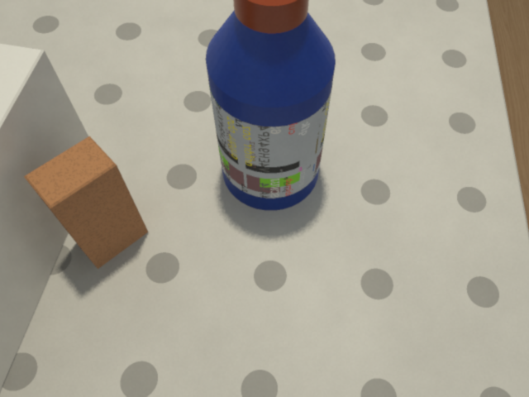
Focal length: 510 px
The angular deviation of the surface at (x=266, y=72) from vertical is 32 deg.
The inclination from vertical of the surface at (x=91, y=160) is 90 deg.
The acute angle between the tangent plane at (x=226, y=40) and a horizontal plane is 58 deg.
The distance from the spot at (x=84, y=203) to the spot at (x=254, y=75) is 3.7 in.
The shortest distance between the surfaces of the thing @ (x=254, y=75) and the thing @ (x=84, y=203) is 2.0 in.
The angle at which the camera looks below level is 60 deg.
